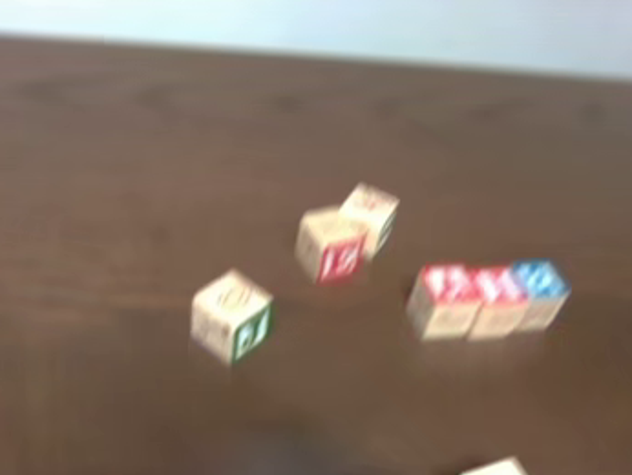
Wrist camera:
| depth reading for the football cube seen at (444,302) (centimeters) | 34 |
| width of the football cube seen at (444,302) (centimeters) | 4 |
